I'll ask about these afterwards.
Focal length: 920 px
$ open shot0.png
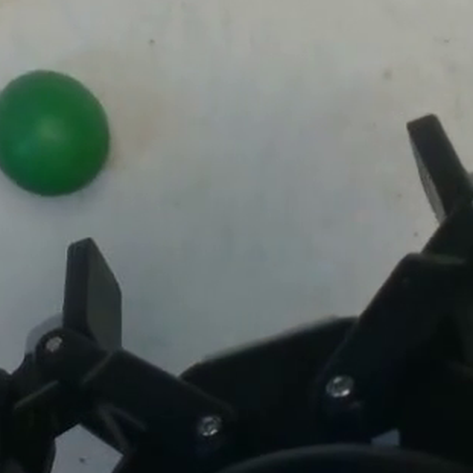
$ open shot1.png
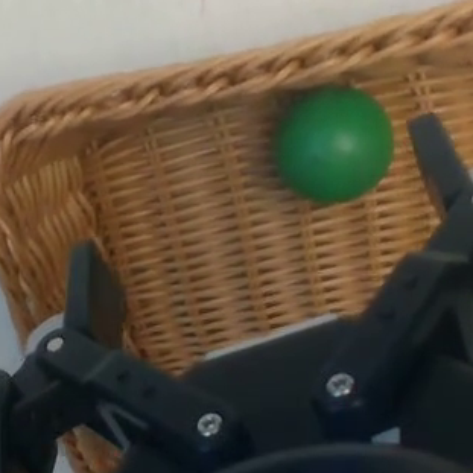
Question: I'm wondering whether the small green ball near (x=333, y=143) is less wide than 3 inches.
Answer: yes

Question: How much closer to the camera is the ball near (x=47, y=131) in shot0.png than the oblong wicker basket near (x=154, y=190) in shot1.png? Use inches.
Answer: 2.6 inches

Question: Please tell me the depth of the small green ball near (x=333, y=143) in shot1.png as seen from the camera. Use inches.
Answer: roughly 13.3 inches

